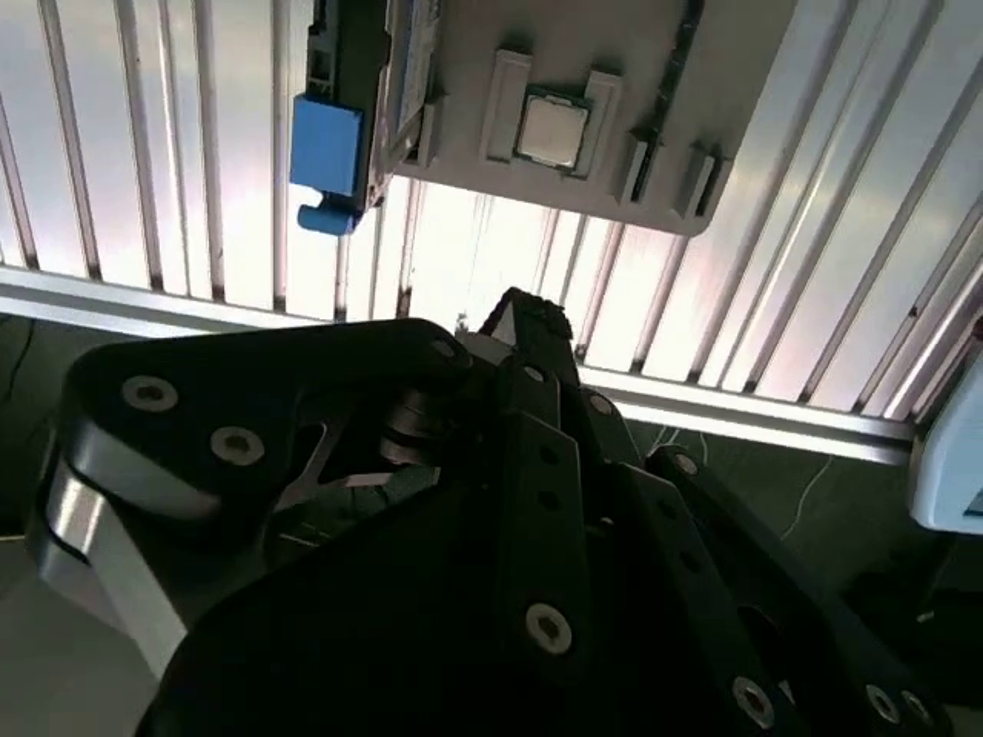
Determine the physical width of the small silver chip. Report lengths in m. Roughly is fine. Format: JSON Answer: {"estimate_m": 0.03}
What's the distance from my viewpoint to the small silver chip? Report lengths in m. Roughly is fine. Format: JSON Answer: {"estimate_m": 0.32}
